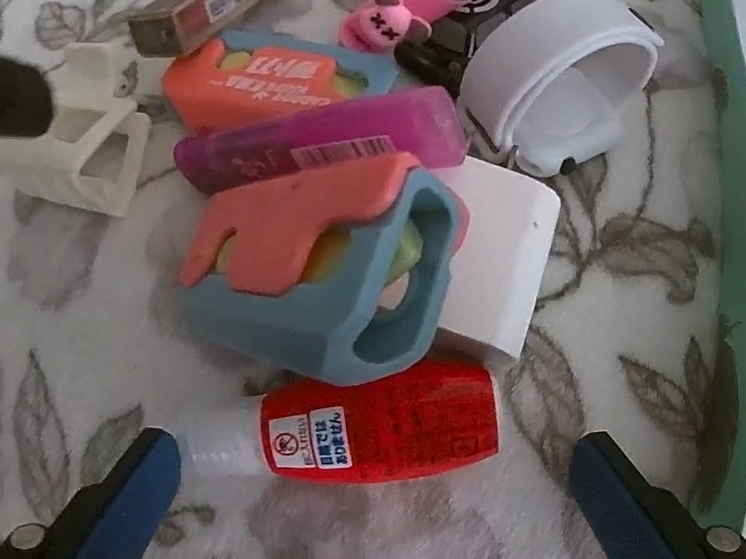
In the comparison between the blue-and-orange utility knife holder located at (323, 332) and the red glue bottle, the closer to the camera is the blue-and-orange utility knife holder.
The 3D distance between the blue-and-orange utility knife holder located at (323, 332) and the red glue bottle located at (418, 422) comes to 3.5 cm.
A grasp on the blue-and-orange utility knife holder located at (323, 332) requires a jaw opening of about 3.9 cm.
